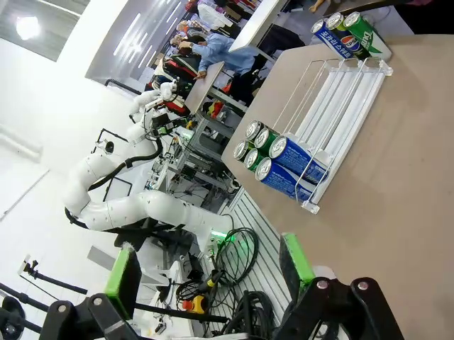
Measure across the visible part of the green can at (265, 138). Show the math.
Actual size ≈ 5.4 cm
Endpoints: (259, 149), (271, 129)
Apparent size = √((271 - 259)² + (149 - 129)²) = 23 px
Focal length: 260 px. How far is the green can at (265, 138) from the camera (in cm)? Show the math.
Depth = focal length × actual size / apparent size = 260 × 5.4 / 23 = 61.0 cm
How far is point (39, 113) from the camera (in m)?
3.660
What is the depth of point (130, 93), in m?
4.619
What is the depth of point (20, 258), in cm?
230.1
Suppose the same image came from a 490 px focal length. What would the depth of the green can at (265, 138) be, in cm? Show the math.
Depth = focal length × actual size / apparent size = 490 × 5.4 / 23 = 115.0 cm
